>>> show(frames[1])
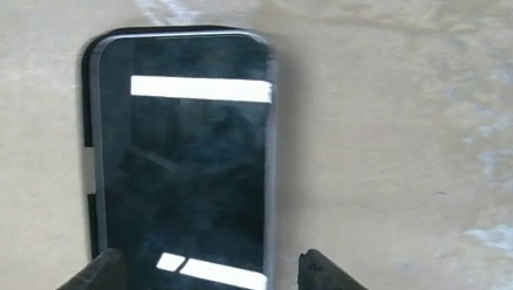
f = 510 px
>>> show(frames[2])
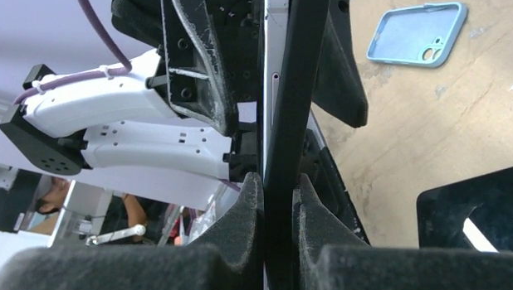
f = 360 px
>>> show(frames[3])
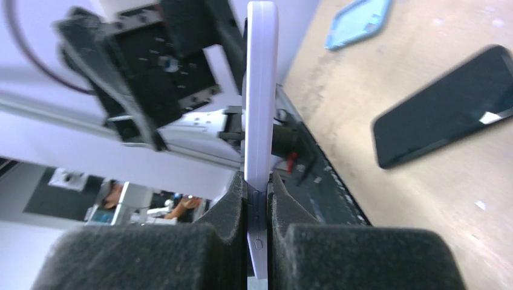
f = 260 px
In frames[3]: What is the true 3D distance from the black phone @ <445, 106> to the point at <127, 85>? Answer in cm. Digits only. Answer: 28.1
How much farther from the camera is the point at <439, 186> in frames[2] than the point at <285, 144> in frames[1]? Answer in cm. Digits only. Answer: 13.7
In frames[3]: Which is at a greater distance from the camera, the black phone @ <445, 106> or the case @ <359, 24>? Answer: case
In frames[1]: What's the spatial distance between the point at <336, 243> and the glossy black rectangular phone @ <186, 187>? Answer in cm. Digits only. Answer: 6.3
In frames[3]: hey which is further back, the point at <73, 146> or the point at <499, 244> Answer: point at <73, 146>
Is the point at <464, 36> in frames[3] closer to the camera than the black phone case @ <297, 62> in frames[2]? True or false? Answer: false
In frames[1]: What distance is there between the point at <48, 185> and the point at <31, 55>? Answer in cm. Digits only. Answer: 5.4
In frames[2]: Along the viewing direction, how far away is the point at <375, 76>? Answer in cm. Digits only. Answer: 50.4
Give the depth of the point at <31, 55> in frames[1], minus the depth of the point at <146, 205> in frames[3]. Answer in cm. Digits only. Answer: -103.8
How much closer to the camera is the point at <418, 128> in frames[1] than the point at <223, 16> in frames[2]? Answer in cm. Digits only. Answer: 3.9
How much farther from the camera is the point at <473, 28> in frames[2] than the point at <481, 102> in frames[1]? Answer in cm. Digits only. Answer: 17.4
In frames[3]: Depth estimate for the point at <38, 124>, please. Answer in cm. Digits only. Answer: 87.5
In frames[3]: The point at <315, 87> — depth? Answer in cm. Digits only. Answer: 54.0
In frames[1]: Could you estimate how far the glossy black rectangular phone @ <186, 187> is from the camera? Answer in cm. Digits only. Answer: 19.4
